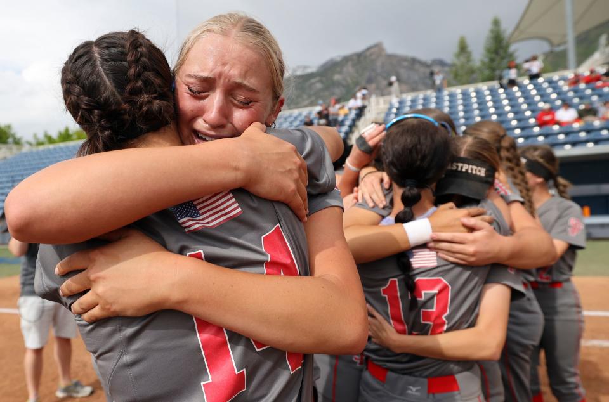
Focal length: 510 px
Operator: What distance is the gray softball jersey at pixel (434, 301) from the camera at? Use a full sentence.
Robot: Along the camera's viewing axis, the gray softball jersey at pixel (434, 301) is 131.3 cm out.
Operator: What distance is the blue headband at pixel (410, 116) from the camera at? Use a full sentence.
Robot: Along the camera's viewing axis, the blue headband at pixel (410, 116) is 139.6 cm out.
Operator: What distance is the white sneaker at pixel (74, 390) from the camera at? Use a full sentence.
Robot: Along the camera's viewing axis, the white sneaker at pixel (74, 390) is 280.4 cm out.
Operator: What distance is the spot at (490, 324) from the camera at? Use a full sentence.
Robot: Along the camera's viewing axis, the spot at (490, 324) is 131.7 cm out.
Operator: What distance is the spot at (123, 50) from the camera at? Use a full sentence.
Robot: Along the camera's viewing axis, the spot at (123, 50) is 88.3 cm out.
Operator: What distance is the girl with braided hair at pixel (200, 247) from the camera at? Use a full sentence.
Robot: Along the camera's viewing axis, the girl with braided hair at pixel (200, 247) is 86.8 cm out.
